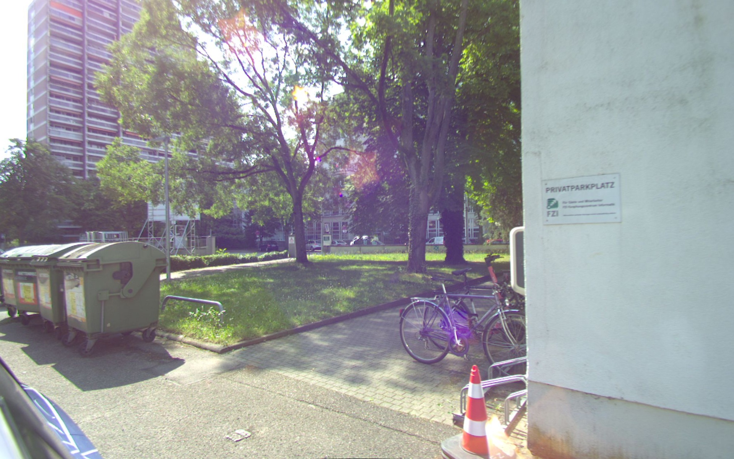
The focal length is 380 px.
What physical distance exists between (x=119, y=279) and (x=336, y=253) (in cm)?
2422

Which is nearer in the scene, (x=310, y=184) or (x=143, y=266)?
(x=143, y=266)

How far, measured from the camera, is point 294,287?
9995 millimetres

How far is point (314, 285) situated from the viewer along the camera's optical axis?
34.2 feet

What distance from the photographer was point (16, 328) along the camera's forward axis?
7.39 m

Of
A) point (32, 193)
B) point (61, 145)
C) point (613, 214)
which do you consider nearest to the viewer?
point (613, 214)

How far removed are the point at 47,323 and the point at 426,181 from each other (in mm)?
15232

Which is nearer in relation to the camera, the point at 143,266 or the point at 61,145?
the point at 143,266

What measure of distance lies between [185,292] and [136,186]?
1118 cm

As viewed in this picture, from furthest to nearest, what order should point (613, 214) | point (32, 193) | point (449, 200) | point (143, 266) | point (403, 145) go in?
1. point (32, 193)
2. point (403, 145)
3. point (613, 214)
4. point (449, 200)
5. point (143, 266)

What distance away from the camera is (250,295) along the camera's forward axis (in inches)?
355

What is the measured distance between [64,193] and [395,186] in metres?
40.8

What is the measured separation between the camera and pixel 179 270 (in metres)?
4.61

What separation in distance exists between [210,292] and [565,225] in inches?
2174

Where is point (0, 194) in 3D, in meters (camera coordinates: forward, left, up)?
(38.07, 36.04, 3.24)

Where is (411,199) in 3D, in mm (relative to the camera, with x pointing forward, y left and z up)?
(18028, -2373, 1303)

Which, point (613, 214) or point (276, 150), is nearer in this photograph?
point (613, 214)

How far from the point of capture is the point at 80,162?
7496 cm

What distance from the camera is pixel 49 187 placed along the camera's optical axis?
4082 centimetres

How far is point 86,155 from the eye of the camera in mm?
73126

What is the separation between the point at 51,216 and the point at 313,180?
3451cm

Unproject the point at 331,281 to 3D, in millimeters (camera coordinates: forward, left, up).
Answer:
(11283, 877, -1531)

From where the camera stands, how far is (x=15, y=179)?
3913cm
